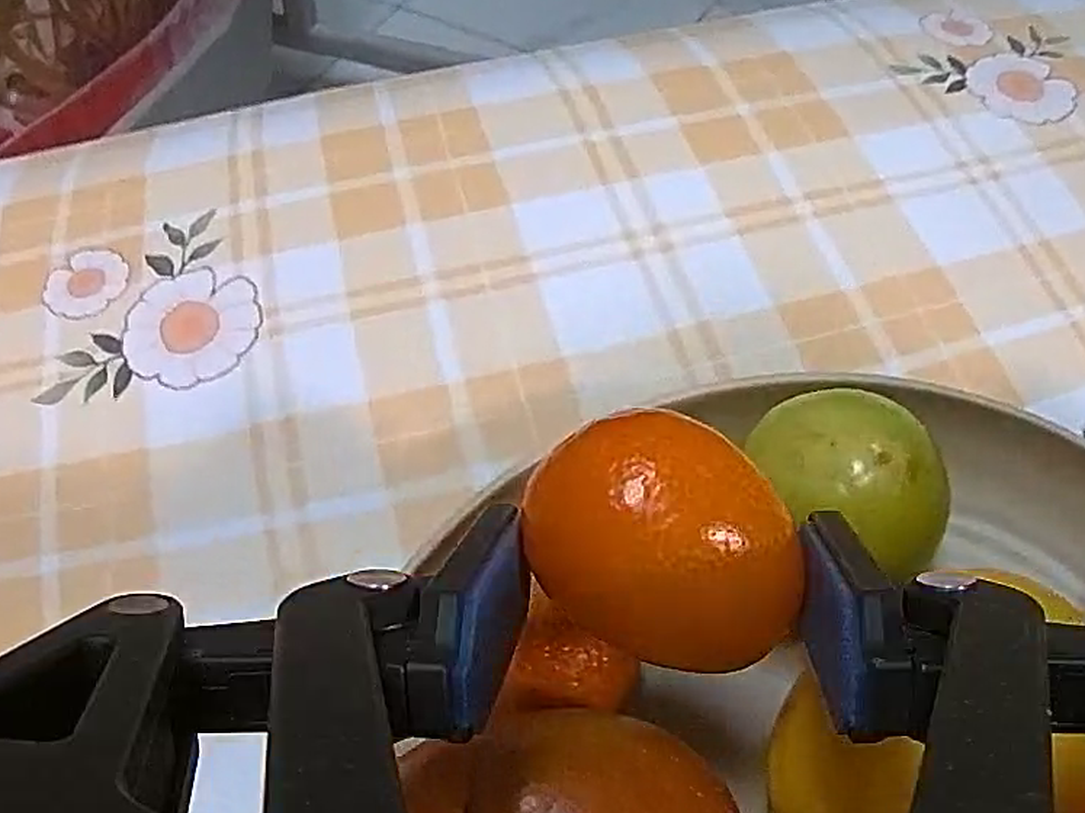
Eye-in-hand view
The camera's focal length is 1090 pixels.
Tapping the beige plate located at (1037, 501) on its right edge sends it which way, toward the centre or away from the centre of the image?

toward the centre

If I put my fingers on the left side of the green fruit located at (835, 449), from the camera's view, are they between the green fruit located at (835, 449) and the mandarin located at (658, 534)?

yes

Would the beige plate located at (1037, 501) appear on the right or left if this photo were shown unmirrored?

right

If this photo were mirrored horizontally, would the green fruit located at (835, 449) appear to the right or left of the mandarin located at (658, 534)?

left

